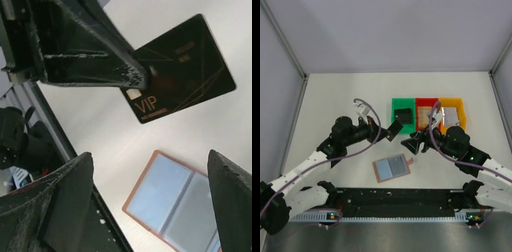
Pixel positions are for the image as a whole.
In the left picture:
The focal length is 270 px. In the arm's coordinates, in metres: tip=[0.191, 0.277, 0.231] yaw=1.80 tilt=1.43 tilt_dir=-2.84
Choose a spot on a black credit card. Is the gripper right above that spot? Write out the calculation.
Black credit card: at (192, 64)
Where the gripper would land: (233, 222)
Gap right in the picture ≈ 0.026 m (as if seen from straight overhead; perspective puts the point's pixel left of the landing spot)
Gap up in the picture ≈ 0.065 m
Picture right, in the arm's axes = (cos(yaw), sin(yaw)) = (cos(1.80), sin(1.80)) = (-0.227, 0.974)
Picture up, in the arm's axes = (-sin(yaw), cos(yaw)) = (-0.974, -0.227)
Move = gap right × picture right + gap up × picture up = 0.026 × (-0.227, 0.974) + 0.065 × (-0.974, -0.227) = (-0.069, 0.011) m
New position = tip + move = (0.191, 0.277) + (-0.069, 0.011) = (0.122, 0.288) m
Length of the move = √((-0.069)² + 0.011²) = 0.070 m
Lined up (within 0.02 m)? 0.070 ≥ 0.02, so no
